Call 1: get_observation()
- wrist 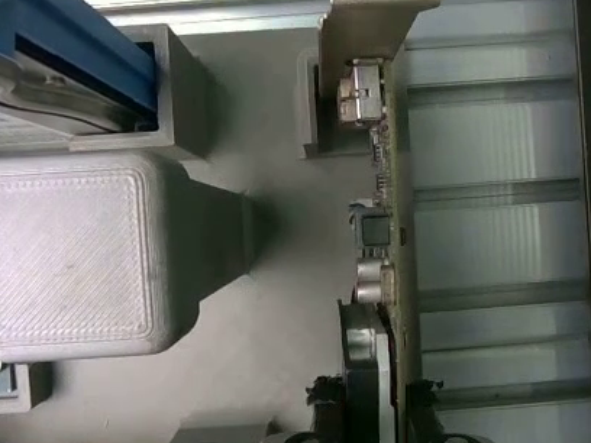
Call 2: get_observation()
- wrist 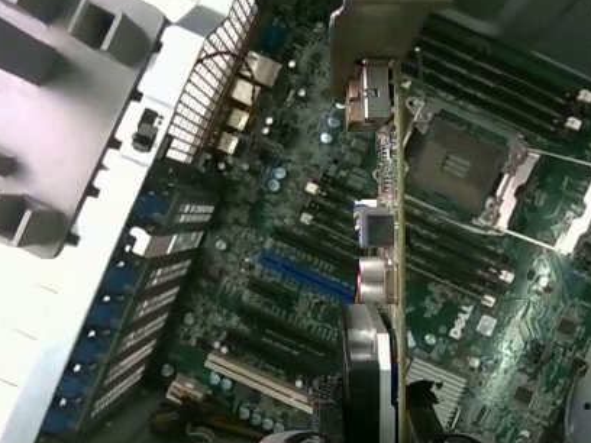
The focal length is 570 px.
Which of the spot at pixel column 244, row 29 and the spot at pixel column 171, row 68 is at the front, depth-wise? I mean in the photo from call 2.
the spot at pixel column 171, row 68
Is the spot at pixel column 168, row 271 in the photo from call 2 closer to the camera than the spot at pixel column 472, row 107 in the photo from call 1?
nope
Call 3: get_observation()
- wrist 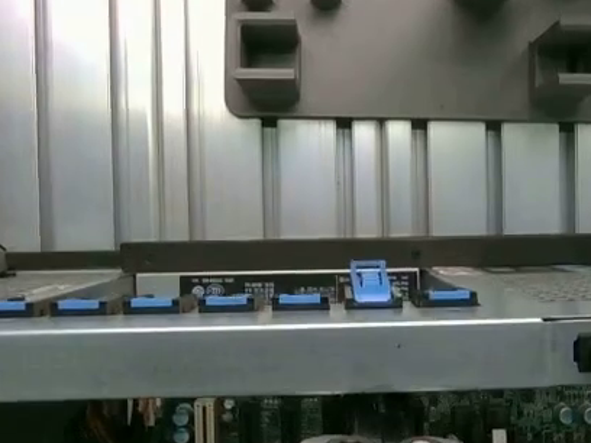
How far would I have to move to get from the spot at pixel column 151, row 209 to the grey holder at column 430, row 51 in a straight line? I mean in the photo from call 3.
169 mm
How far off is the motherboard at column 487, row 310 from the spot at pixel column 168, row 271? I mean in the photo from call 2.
221 mm
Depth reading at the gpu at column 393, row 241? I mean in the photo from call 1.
150 mm
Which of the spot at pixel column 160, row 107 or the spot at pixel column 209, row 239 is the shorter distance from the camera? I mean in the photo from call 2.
the spot at pixel column 160, row 107
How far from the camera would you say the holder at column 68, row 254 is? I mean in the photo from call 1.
79 mm
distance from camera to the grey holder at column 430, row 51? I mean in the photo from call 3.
296 mm
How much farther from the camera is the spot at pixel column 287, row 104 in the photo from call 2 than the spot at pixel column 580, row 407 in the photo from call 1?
195 mm
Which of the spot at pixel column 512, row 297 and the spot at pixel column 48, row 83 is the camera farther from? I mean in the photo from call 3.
the spot at pixel column 48, row 83
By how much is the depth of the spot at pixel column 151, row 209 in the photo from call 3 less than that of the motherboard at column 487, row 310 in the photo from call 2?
90 mm
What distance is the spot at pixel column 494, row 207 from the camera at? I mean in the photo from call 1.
217 mm
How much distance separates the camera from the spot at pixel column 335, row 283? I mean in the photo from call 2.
406 mm
